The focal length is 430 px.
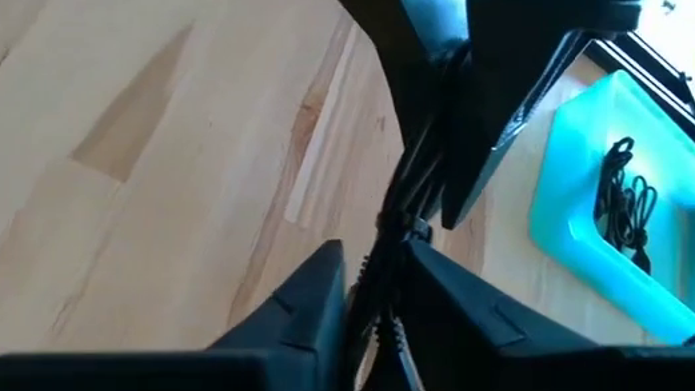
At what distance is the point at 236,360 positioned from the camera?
0.04 meters

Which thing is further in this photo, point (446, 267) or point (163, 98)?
point (163, 98)

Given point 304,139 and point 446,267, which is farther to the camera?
point 304,139

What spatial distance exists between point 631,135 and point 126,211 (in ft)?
1.59

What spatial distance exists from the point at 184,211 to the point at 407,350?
190mm

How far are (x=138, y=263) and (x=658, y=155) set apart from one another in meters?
0.53

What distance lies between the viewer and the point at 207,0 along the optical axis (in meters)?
0.29

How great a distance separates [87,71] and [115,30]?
33 millimetres

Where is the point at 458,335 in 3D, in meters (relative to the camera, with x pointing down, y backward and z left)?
(0.022, -0.070, -0.018)

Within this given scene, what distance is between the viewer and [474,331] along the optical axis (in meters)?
0.07

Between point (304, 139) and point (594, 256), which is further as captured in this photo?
point (594, 256)

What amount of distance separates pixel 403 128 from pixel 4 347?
0.21 metres

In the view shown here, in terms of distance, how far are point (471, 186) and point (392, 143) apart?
221 millimetres

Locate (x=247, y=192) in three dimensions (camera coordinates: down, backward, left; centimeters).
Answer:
(-0.2, -27.6, 6.4)

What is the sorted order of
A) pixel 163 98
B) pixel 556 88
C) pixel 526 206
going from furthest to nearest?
pixel 556 88, pixel 526 206, pixel 163 98

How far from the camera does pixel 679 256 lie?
1.672 feet

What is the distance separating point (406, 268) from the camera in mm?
98

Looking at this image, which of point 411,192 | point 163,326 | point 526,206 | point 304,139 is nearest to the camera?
point 411,192

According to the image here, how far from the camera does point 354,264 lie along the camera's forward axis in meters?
0.30

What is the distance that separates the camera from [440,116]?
0.398 ft

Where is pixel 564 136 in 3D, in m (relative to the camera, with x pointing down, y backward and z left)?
(-0.058, -0.425, -0.212)

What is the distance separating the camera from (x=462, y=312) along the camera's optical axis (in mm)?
69

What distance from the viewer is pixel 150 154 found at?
252 mm
